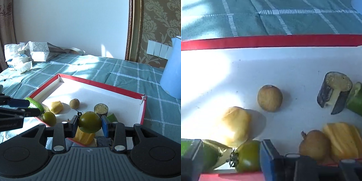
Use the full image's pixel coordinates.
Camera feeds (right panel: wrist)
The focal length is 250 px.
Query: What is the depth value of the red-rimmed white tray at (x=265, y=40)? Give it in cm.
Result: 33.3
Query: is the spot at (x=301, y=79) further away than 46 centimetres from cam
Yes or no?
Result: no
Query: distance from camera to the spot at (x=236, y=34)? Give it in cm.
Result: 39.9
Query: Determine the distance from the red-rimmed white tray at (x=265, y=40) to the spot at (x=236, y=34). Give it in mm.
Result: 85
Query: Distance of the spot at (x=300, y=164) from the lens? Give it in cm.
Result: 9.6
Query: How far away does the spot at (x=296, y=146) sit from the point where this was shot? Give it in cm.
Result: 24.9
